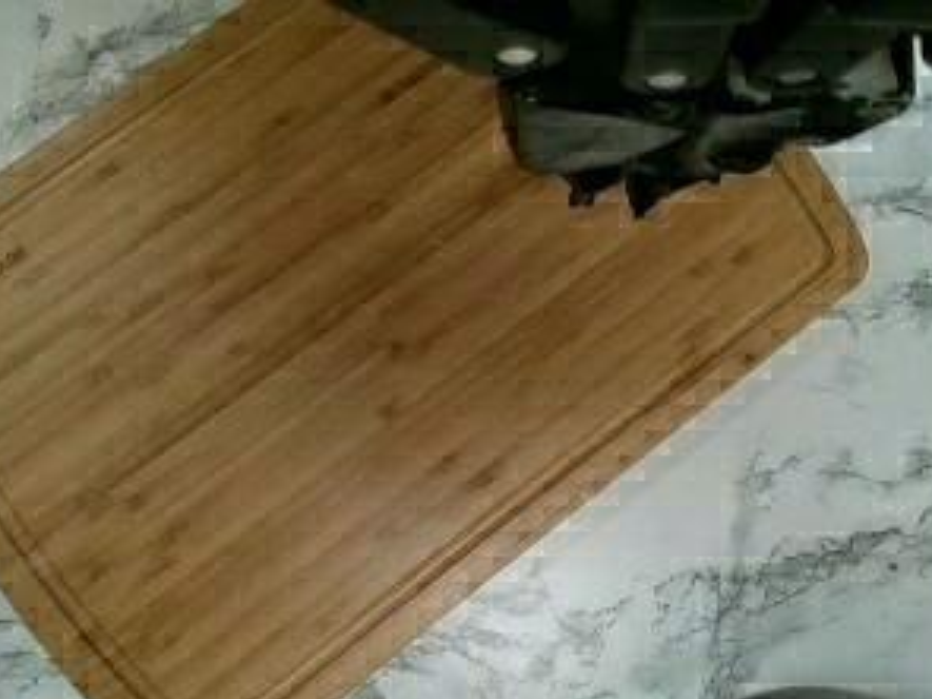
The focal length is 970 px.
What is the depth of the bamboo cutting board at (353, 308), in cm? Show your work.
True size: about 29.2 cm
Opposite edges: (158, 64), (535, 536)
Size in the image = sqrt((535 - 158)^2 + (536 - 64)^2) = 604 px
Distance = focal length * true size / size in the image = 970 * 29.2 / 604 = 46.9 cm
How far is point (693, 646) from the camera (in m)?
0.448
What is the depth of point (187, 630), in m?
0.434
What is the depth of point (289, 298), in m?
0.457
